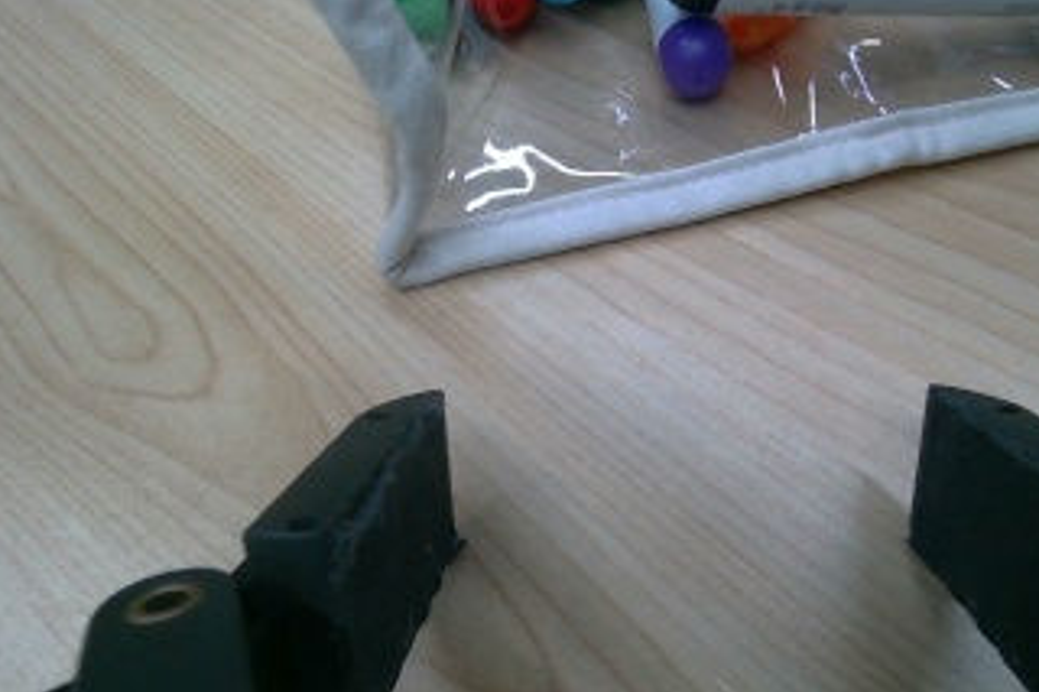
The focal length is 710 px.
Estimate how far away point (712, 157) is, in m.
0.145
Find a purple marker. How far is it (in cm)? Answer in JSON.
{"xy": [689, 40], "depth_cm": 14.2}
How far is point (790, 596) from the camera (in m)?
0.101
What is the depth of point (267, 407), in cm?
11.6
